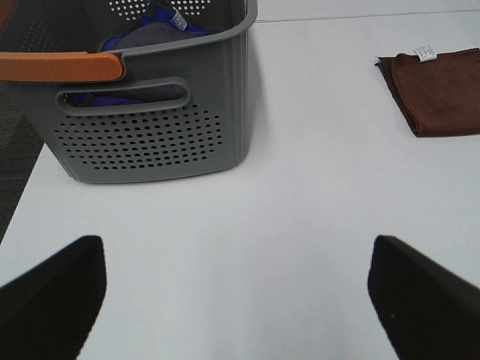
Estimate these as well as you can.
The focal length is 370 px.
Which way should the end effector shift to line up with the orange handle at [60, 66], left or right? Left.
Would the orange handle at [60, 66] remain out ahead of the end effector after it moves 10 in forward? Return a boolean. False
